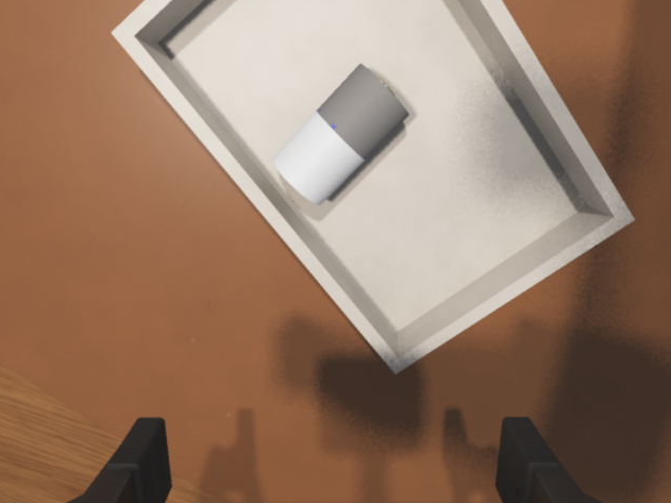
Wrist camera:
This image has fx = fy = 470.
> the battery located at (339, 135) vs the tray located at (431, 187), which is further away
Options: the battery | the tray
the tray
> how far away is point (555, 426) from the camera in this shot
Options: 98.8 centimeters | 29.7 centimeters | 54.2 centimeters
29.7 centimeters
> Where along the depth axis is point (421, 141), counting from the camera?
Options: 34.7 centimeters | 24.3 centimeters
24.3 centimeters
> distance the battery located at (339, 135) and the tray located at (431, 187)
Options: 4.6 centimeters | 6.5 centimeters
6.5 centimeters
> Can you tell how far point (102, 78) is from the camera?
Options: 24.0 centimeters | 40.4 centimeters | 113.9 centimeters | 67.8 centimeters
24.0 centimeters
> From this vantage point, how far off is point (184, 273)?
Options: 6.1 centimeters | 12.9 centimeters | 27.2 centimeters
27.2 centimeters
